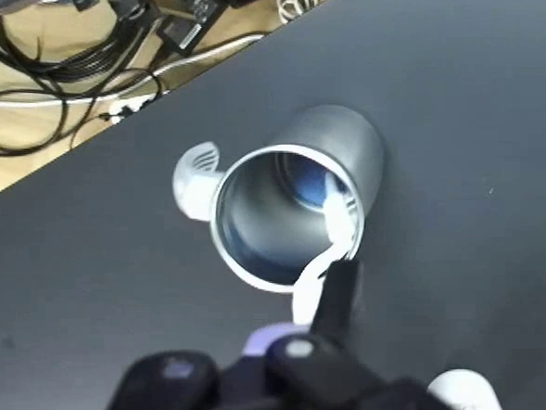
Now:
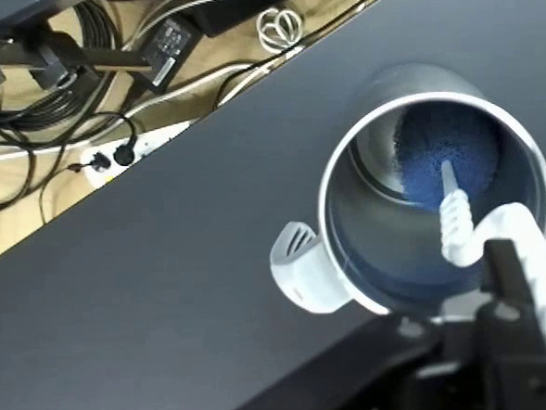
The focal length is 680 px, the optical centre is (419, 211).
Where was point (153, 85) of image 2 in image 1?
[179, 48]
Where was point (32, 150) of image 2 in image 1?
[66, 100]
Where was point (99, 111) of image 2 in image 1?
[129, 68]
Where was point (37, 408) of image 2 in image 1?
[90, 276]
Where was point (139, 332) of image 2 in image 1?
[177, 219]
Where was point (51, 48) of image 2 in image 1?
out of view
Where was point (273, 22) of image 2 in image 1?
out of view
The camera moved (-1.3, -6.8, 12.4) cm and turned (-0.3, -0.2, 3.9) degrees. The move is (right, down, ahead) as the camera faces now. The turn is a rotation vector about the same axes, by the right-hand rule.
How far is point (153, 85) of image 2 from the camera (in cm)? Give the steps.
Same point in image 1: (179, 48)
Lens distortion: small
Without the rotation = (179, 48) rotated by (0.3, 0.2, -3.9) degrees = (171, 61)
Parallax in y = 61 - 85 = -24 px
Pixels from centre = 61 - 211 = -150 px
Depth = (focal length * move down - pixels from centre * move ahead) / parallax = (680 * (-6.8) - (-150) * 12.4) / (-24) = (-4624 - (-1860)) / (-24) = -2764 / (-24) = 115.2 cm
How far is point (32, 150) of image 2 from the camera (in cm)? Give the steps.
Same point in image 1: (66, 100)
Lens distortion: small
Without the rotation = (66, 100) rotated by (0.3, 0.2, -3.9) degrees = (62, 121)
Parallax in x = 62 - 32 = 30 px
Pixels from centre = 62 - 419 = -357 px
Depth = (focal length * move right - pixels from centre * move ahead) / parallax = (680 * (-1.3) - (-357) * 12.4) / 30 = (-884 - (-4426.8)) / 30 = 3542.8 / 30 = 118.1 cm
